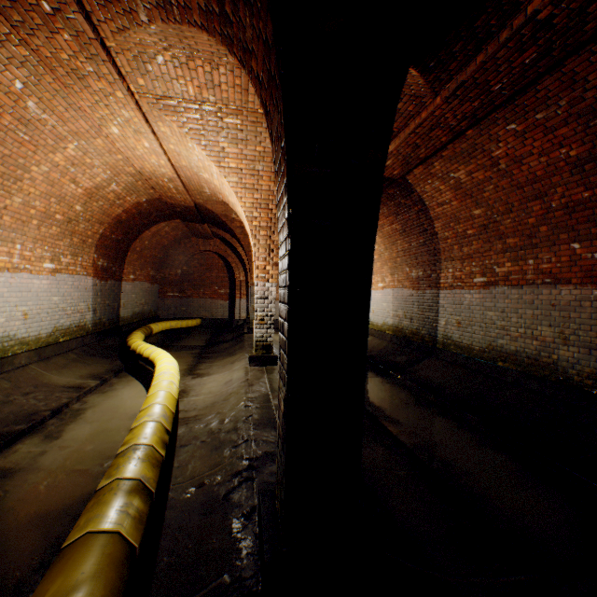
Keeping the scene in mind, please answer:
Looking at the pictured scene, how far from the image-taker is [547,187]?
4867 millimetres

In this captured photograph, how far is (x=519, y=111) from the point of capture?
423 cm

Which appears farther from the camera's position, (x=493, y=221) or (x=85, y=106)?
(x=493, y=221)

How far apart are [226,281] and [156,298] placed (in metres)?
3.63

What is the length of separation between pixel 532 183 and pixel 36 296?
9765 millimetres

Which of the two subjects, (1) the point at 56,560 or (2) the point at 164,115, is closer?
(1) the point at 56,560

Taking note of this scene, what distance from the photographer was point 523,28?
293 cm

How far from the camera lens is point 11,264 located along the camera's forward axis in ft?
18.4

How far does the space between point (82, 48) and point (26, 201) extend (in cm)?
363

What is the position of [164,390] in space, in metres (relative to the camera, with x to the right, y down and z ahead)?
(-1.78, 1.22, 3.96)

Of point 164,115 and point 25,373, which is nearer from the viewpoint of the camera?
point 164,115

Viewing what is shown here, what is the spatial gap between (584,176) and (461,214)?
245cm

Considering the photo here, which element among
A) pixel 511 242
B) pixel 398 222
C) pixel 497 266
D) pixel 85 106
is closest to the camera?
pixel 85 106

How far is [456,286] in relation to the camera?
7.48 m

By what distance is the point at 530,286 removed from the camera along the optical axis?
18.2 feet

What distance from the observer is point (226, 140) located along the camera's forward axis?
5.09 metres

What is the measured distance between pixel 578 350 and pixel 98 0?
24.9 feet

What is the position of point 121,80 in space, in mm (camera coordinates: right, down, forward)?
(-2294, -2826, 3873)

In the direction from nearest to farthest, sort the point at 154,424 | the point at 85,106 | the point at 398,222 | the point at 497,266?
1. the point at 154,424
2. the point at 85,106
3. the point at 497,266
4. the point at 398,222

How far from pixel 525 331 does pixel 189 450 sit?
6070 millimetres

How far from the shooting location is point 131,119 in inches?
187

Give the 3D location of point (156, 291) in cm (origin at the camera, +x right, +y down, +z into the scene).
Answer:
(-709, -35, 1488)

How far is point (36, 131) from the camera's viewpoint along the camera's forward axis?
4.73 m
